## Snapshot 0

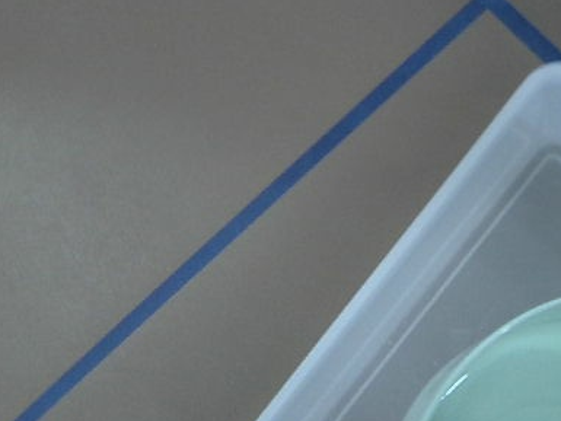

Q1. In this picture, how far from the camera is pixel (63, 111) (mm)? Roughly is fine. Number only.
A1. 430

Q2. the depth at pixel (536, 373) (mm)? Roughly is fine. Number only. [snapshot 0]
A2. 207

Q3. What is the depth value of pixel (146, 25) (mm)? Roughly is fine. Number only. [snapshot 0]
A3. 416

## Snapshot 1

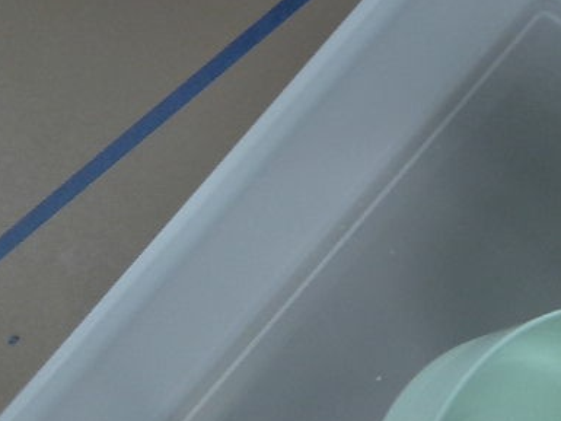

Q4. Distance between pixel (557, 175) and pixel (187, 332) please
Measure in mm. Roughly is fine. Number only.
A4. 160

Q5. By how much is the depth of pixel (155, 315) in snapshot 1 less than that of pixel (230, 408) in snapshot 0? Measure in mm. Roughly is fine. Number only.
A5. 135

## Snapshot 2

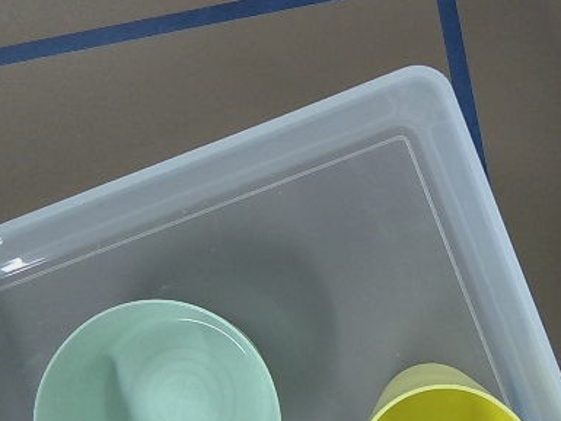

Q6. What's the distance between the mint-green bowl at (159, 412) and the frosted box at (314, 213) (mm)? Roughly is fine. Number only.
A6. 135

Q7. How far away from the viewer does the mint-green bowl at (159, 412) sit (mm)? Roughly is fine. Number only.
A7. 373

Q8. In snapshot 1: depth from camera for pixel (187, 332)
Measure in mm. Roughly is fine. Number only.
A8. 270

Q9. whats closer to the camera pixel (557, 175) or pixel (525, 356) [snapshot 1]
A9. pixel (525, 356)

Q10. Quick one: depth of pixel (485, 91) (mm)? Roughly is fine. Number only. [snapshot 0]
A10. 342

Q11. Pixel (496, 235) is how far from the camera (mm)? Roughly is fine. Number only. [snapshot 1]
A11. 270

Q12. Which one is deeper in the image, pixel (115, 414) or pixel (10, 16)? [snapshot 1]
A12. pixel (10, 16)

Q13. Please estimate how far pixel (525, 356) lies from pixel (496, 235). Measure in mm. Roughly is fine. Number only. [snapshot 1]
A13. 67

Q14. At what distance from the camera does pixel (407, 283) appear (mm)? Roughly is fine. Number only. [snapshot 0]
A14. 345

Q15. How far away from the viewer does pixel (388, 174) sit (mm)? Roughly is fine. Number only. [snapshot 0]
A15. 356

